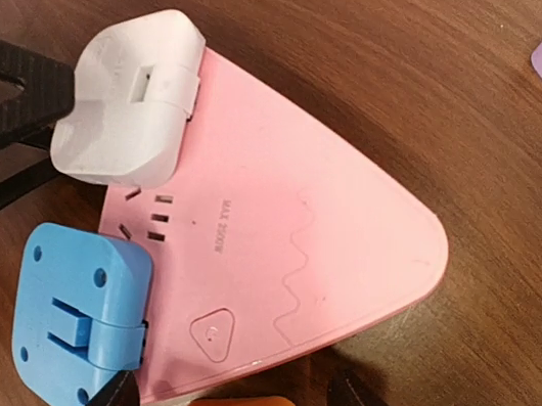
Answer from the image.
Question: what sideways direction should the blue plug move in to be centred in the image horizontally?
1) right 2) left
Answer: 1) right

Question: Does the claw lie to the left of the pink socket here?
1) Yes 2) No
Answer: 1) Yes

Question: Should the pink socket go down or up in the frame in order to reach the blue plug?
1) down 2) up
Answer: 1) down

